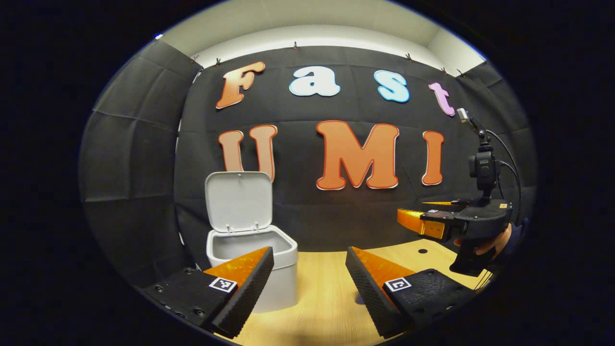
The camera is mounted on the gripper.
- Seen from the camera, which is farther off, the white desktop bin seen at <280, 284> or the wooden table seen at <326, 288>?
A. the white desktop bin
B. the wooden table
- B
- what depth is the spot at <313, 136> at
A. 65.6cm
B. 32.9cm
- A
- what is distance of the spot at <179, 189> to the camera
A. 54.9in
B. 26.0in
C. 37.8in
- B
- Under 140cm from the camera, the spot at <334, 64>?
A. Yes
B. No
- A
